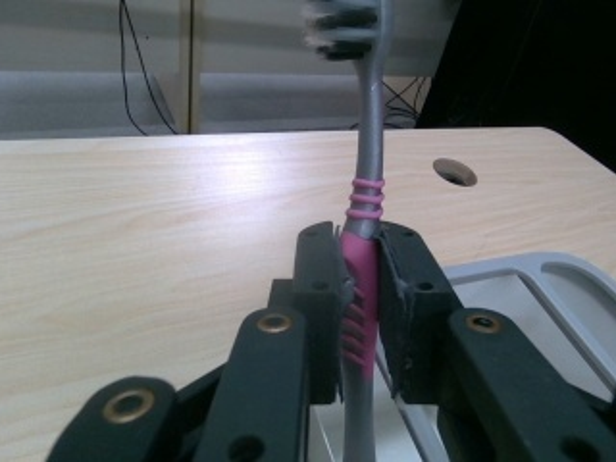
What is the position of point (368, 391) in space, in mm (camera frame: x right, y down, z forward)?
(14, 38, 98)

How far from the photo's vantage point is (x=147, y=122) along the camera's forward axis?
1.448 metres

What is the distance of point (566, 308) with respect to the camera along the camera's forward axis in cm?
15.2

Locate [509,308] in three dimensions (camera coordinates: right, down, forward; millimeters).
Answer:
(89, 35, 183)

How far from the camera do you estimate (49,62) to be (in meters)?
1.176

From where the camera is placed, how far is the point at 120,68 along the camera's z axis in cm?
126.3

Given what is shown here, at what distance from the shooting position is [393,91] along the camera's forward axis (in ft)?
6.698

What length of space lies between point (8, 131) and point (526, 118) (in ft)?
5.296

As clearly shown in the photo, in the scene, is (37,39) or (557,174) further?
(37,39)

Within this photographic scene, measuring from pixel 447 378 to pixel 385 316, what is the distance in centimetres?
2.0

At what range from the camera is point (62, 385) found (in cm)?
20.5

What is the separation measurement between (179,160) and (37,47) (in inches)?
43.15

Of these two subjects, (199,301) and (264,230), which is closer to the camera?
(199,301)

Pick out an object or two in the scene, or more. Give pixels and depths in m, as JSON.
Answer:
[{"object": "pink grip", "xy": [366, 193], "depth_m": 0.102}]

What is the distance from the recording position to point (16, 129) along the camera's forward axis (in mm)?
1369

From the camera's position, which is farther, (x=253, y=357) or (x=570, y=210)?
(x=570, y=210)

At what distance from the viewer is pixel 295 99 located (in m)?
1.736
